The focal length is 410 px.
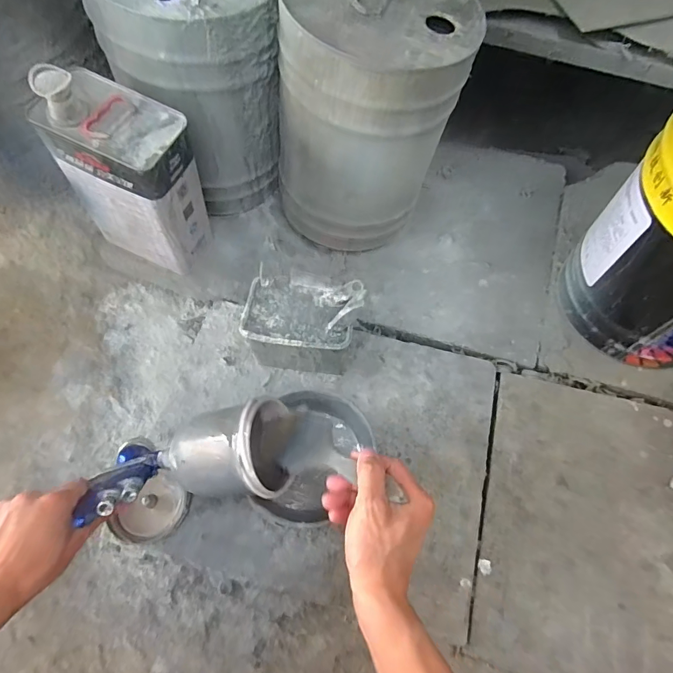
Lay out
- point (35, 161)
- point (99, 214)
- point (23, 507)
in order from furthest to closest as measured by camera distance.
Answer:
point (35, 161)
point (99, 214)
point (23, 507)

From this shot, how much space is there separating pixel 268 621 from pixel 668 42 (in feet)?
3.493

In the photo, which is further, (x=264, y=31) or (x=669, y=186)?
(x=264, y=31)

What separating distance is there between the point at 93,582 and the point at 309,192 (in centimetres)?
66.9

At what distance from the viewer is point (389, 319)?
2.375 ft

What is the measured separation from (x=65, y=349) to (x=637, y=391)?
3.216 ft

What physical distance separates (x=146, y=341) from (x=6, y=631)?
1.493ft

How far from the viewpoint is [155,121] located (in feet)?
1.771

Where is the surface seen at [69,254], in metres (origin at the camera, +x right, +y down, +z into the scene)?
(-0.508, -0.156, 0.798)

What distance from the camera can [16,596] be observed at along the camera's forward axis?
1.150 feet

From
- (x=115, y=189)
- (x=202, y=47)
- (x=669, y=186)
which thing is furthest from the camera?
(x=115, y=189)

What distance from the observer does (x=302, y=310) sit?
0.600 metres

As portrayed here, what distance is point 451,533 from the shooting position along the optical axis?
1.846 ft

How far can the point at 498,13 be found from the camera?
2.237 ft

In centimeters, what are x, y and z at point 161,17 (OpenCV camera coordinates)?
(-19.9, -36.3, 48.0)

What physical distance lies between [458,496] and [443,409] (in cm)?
12.7

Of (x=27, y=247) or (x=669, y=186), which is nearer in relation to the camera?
(x=669, y=186)

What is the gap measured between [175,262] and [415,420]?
47.6 cm

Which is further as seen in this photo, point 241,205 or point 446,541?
point 241,205

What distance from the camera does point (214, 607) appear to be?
57.7 cm

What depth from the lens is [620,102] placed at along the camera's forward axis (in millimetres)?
919

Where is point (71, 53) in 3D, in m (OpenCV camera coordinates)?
(-0.419, -0.448, 0.669)

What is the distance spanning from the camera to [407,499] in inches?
13.38
